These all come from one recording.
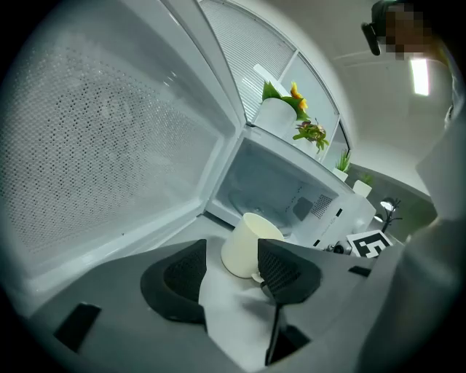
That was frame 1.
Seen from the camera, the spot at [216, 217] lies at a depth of 29.5 centimetres.
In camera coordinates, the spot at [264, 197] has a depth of 49.0 centimetres.
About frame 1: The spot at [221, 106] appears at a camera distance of 10.8 centimetres.
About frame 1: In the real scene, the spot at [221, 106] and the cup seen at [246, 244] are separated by 17.5 centimetres, point to point.
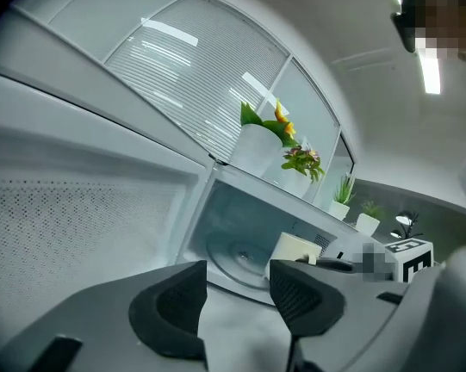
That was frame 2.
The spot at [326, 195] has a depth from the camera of 156.2 centimetres.
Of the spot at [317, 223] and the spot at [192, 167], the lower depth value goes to the spot at [192, 167].
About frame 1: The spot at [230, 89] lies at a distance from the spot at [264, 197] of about 44.3 centimetres.
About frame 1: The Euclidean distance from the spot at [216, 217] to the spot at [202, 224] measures 6.0 centimetres.
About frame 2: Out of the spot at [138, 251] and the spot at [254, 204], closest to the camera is the spot at [138, 251].
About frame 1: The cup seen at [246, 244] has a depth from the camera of 13.8 centimetres.
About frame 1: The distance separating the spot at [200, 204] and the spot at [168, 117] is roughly 17.8 centimetres.
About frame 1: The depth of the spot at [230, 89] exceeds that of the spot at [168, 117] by 3.2 centimetres.
